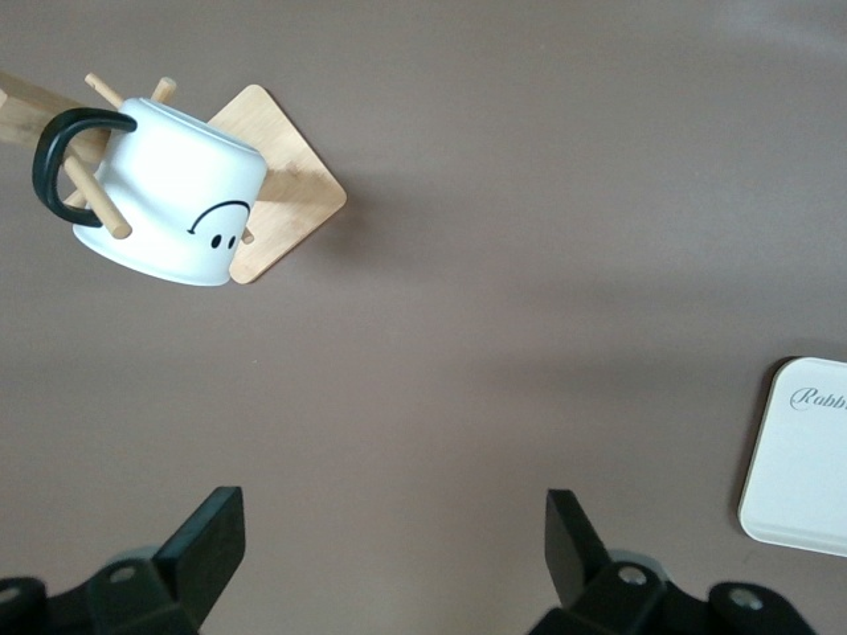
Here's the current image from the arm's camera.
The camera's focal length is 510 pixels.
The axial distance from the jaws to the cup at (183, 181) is 5 in.
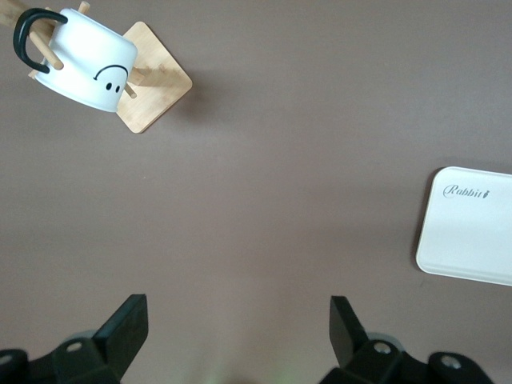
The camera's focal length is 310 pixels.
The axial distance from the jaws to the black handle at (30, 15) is 7 in.
